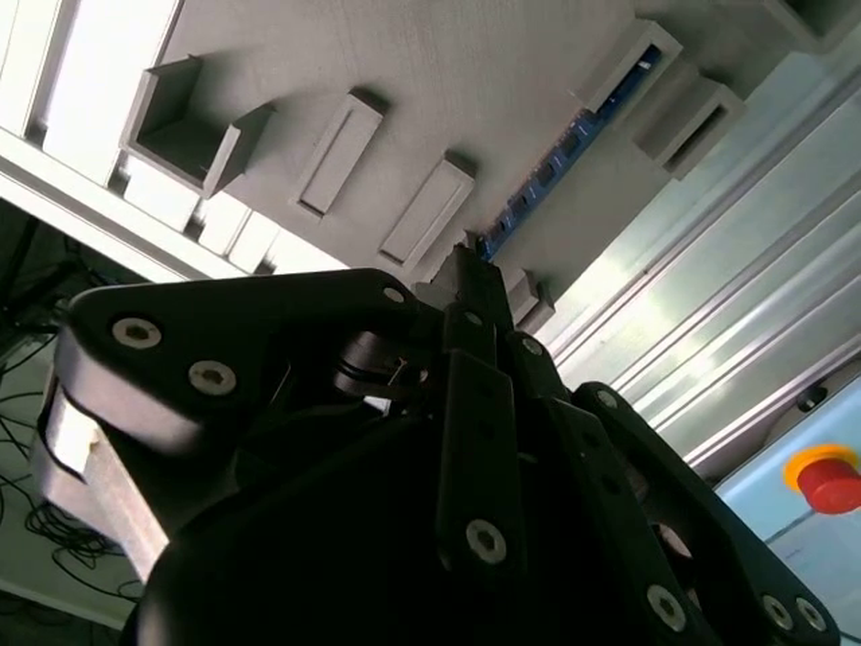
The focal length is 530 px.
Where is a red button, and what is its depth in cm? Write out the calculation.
Location: (829, 483)
Endpoints: (829, 459), (829, 513)
Size in pixels = 513 - 459 = 54 px
Physical size ≈ 2.8 cm
Distance from the camera = focal length × physical size / size in pixels = 530 × 2.8 / 54 = 27.5 cm
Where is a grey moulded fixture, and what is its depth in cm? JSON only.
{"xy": [202, 154], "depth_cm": 22.4}
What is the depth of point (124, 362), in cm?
7.1
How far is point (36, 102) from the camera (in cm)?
23.7
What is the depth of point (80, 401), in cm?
7.4
